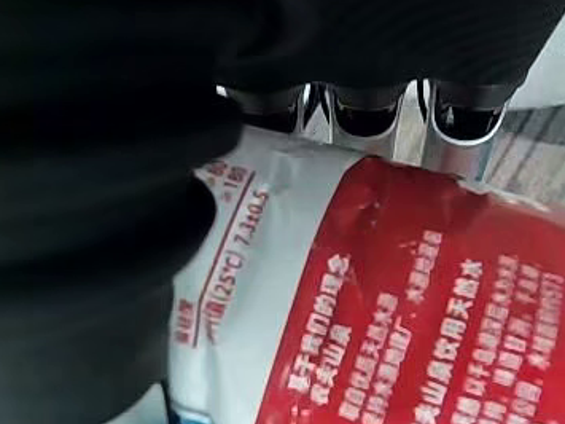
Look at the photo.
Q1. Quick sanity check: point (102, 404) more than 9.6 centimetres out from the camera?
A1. no

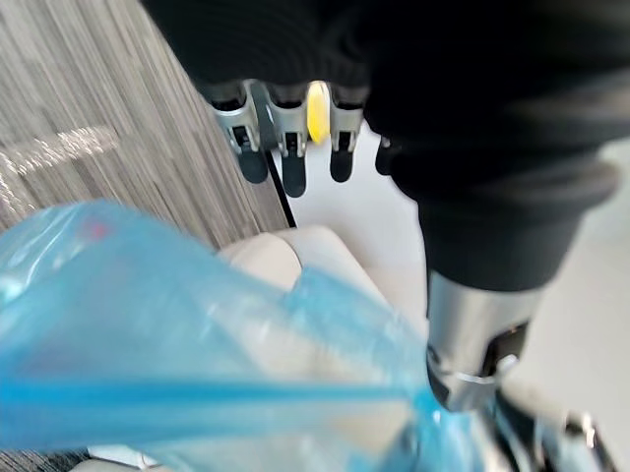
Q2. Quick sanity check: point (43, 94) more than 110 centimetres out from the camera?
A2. no

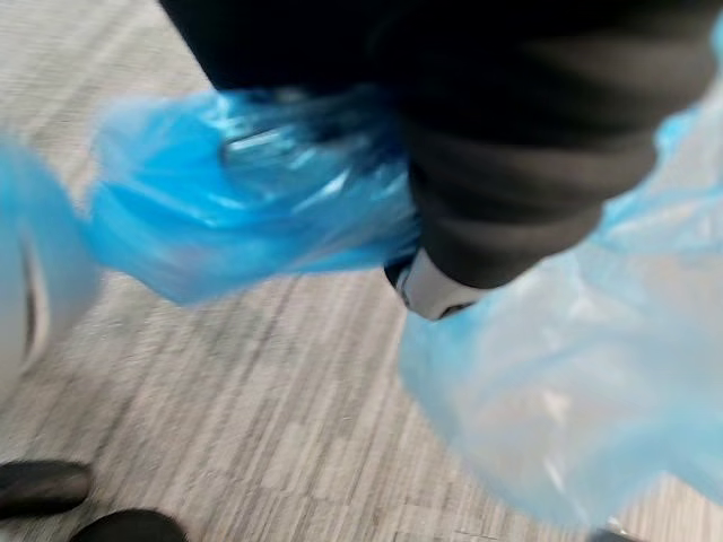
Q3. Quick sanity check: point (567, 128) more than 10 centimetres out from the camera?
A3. no

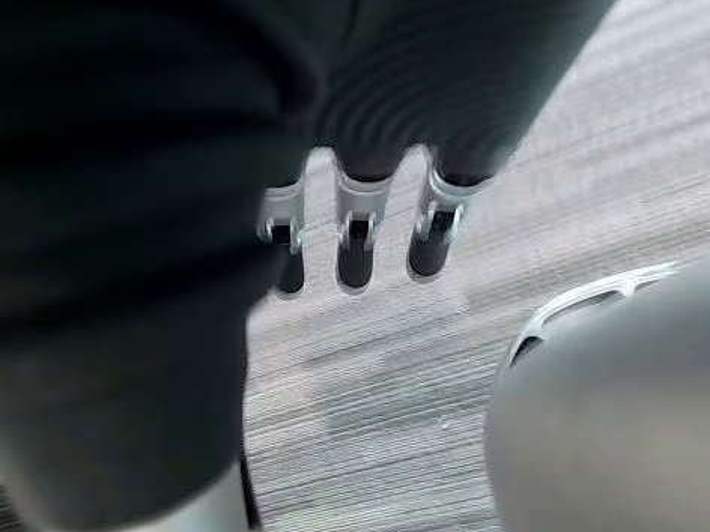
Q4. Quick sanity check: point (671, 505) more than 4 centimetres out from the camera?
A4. yes

